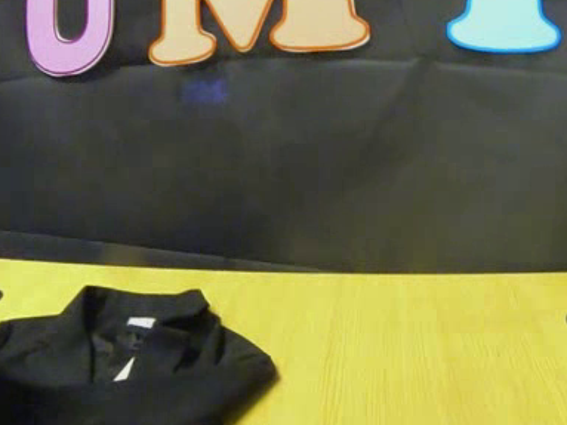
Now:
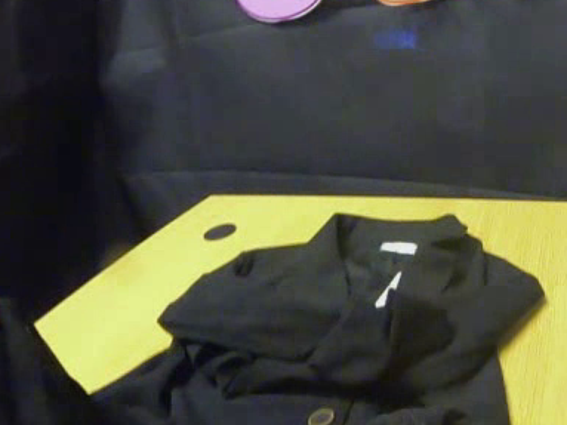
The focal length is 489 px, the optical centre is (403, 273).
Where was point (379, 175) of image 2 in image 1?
[148, 243]
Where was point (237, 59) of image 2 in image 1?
[22, 114]
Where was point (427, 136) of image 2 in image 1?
[188, 203]
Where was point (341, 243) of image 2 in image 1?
[88, 317]
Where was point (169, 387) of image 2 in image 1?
out of view
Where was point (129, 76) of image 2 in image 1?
out of view
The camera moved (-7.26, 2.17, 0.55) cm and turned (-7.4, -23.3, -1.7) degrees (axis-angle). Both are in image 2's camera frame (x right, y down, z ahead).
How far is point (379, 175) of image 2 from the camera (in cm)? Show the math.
Same point in image 1: (148, 243)
Lens distortion: too large to triangulate
Depth: about 88.5 cm
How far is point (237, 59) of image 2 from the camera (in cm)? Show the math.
Same point in image 1: (22, 114)
Lens distortion: too large to triangulate
Depth: about 86.3 cm
